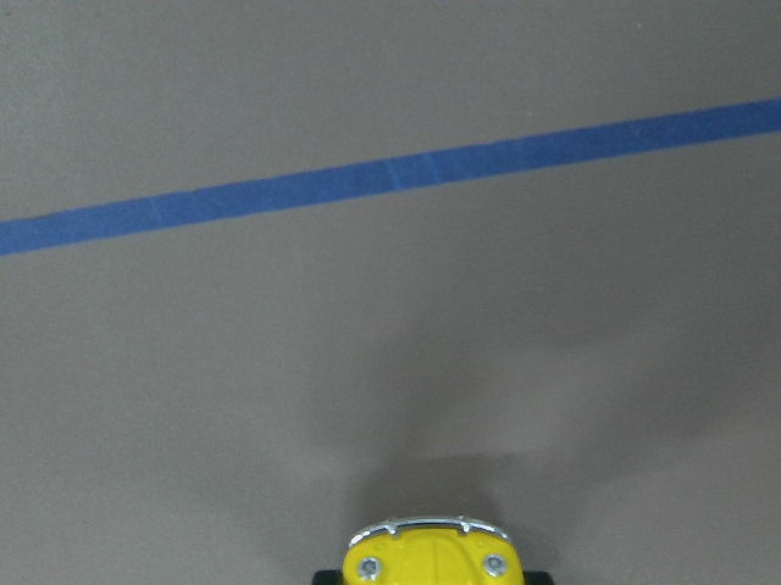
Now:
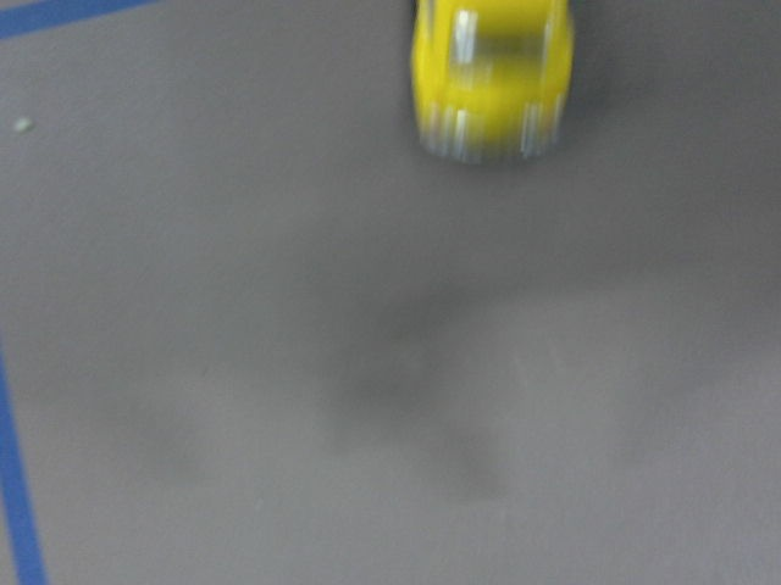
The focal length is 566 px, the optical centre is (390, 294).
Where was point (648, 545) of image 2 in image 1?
out of view
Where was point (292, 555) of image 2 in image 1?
out of view
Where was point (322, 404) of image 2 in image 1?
out of view
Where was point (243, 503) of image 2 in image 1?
out of view
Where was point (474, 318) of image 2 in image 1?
out of view
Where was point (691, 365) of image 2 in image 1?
out of view
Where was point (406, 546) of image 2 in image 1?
out of view
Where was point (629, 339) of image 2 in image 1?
out of view
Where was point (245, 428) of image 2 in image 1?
out of view
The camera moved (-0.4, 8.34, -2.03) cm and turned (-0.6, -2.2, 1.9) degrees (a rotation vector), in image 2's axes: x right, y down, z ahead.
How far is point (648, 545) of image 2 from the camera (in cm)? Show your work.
In image 1: out of view, so can't triangulate
Depth by eye ~ 18.6 cm
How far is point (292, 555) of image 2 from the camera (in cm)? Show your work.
In image 1: out of view, so can't triangulate
Depth by eye ~ 18.9 cm
